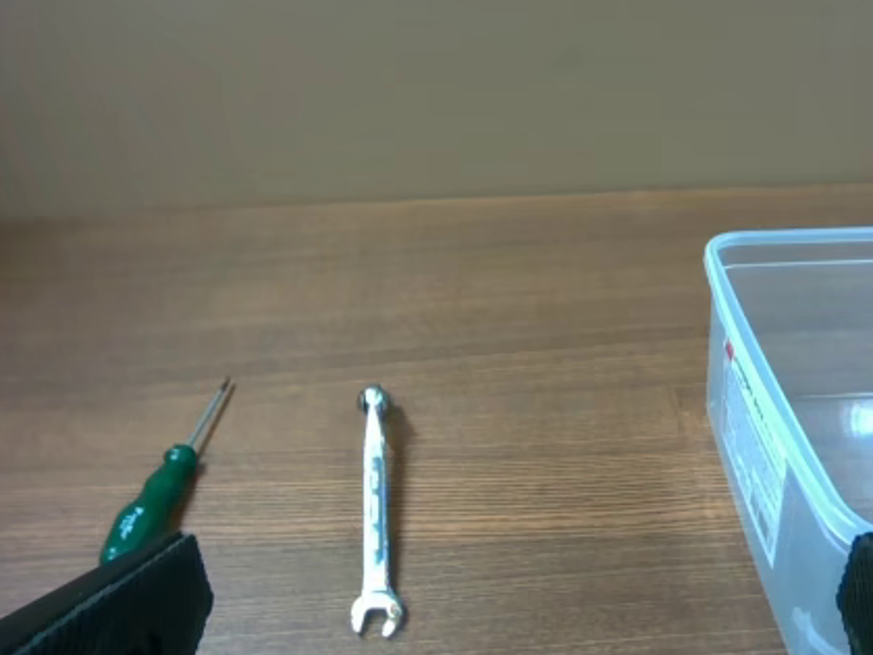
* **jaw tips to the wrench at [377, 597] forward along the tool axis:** 124 millimeters
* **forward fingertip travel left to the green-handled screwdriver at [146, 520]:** 158 millimeters
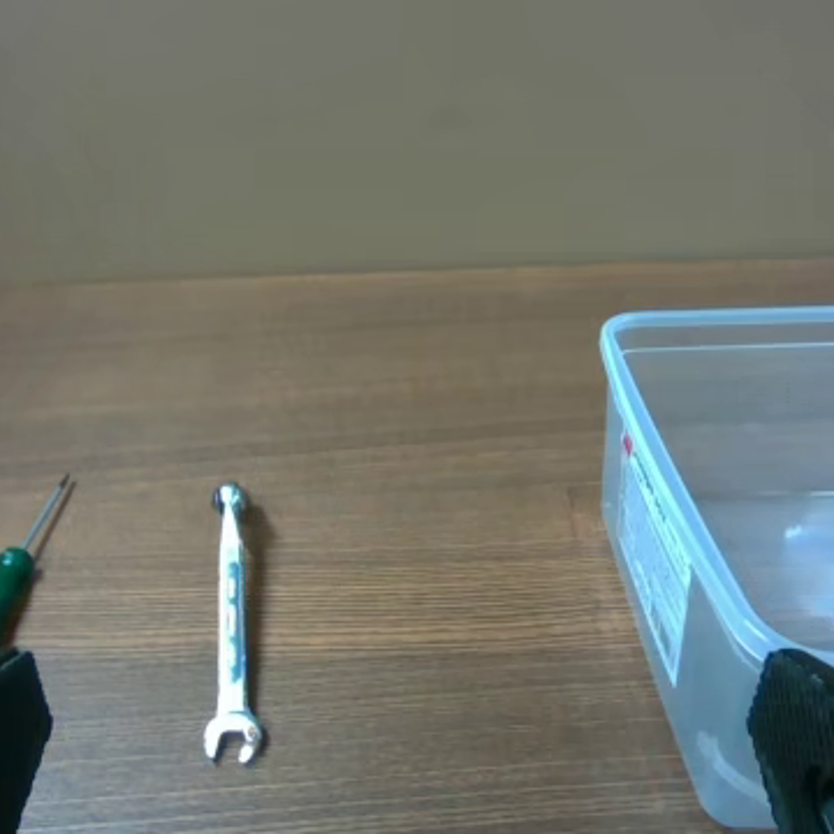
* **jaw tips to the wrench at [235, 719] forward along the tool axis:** 124 millimeters
